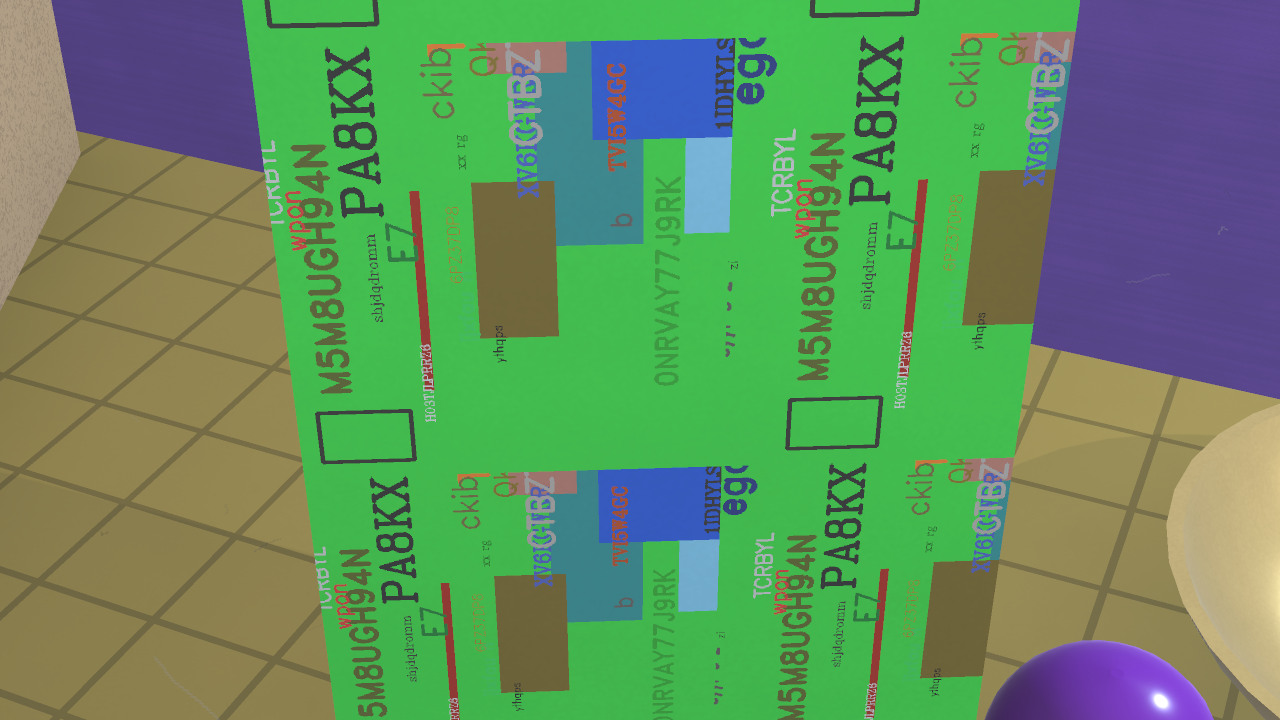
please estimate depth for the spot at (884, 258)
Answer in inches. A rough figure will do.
That's 8 inches.
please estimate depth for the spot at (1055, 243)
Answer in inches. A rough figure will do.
That's 31 inches.
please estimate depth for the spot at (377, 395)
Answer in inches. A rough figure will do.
That's 9 inches.
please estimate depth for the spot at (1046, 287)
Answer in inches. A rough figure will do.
That's 32 inches.
